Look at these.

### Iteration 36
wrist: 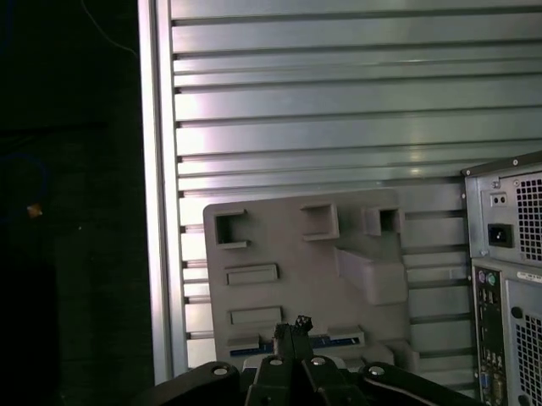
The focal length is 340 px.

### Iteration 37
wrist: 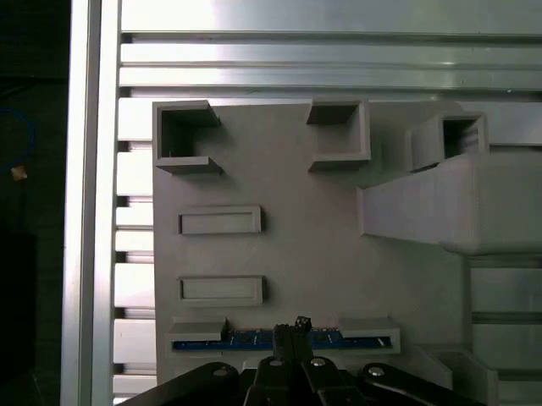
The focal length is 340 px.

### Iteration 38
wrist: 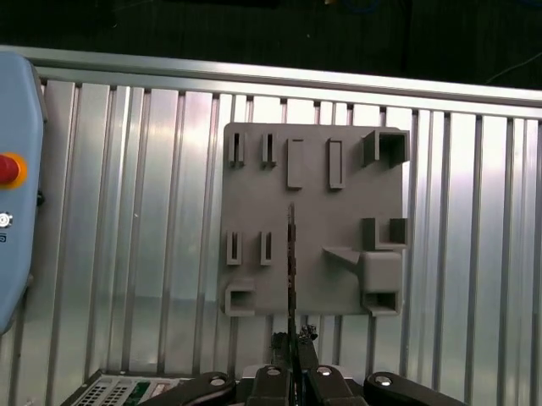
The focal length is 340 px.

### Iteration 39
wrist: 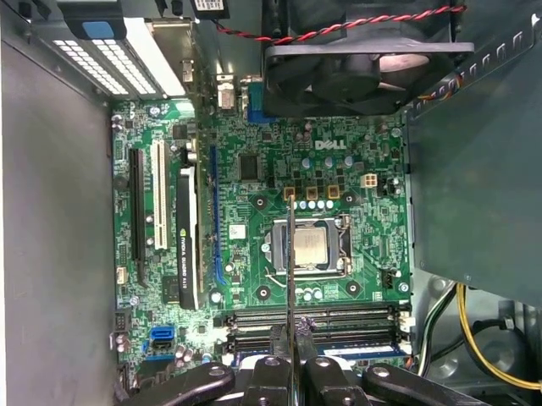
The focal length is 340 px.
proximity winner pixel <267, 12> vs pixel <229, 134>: pixel <267, 12>
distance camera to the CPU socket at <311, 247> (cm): 27
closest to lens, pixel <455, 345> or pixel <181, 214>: pixel <181, 214>
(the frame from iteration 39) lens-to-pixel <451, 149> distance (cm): 23
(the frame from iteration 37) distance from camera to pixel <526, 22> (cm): 24
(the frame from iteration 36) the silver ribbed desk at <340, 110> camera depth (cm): 38
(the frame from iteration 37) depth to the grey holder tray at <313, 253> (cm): 23
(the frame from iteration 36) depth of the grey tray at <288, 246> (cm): 37
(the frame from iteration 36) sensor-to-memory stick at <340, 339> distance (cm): 35
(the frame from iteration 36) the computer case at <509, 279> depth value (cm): 32
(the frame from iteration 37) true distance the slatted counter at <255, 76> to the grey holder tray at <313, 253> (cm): 13
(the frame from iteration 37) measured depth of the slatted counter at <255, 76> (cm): 24
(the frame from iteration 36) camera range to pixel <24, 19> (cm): 124
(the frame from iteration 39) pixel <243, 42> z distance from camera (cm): 20
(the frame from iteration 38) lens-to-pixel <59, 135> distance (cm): 38
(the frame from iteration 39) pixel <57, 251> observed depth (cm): 20
